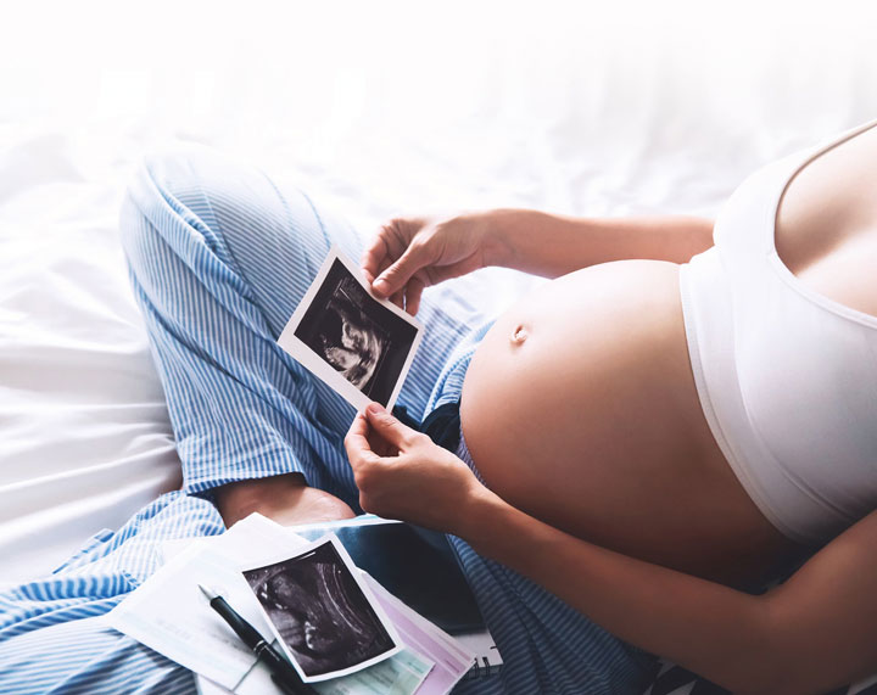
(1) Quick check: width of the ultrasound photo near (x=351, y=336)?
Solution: About 0.089 m across.
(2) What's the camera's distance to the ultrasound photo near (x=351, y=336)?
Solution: Roughly 1.063 m.
